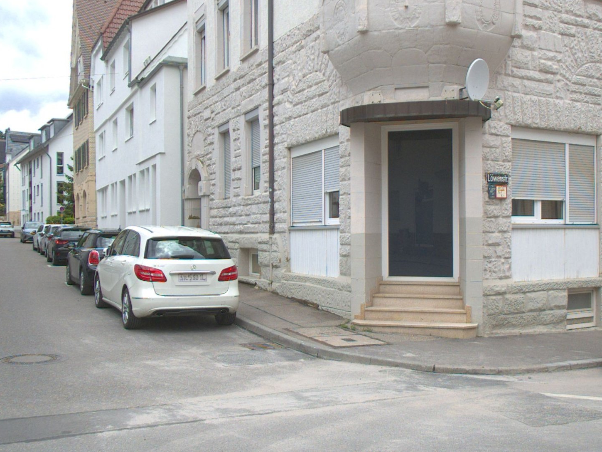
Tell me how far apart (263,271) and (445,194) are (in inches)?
210

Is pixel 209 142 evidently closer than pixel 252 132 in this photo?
No

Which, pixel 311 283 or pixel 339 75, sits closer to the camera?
pixel 339 75

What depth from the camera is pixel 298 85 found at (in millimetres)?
13154

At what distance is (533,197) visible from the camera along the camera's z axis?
11.0m

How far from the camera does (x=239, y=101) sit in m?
16.3

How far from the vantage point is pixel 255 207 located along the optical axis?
1539cm

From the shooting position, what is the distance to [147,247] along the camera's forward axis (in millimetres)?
10440

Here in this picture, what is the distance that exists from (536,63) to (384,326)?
4.82 metres

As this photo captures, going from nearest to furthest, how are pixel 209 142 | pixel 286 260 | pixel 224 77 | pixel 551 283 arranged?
pixel 551 283
pixel 286 260
pixel 224 77
pixel 209 142

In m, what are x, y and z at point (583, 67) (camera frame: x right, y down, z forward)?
(4.85, -2.60, 11.40)

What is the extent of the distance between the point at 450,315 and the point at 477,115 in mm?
2852

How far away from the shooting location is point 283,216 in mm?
13888

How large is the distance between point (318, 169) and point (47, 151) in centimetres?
6111

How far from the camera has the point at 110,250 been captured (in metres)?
12.4

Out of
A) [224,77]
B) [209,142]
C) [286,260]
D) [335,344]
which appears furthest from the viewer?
[209,142]

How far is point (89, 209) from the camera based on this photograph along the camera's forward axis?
44616mm

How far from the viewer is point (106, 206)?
37101 mm

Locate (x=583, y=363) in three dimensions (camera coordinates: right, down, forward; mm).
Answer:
(3574, 1656, 8393)

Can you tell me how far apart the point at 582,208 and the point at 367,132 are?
4154mm

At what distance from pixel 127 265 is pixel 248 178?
572 centimetres

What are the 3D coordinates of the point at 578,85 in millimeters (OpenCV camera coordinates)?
(4754, -2303, 11374)

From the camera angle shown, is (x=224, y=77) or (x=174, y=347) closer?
(x=174, y=347)
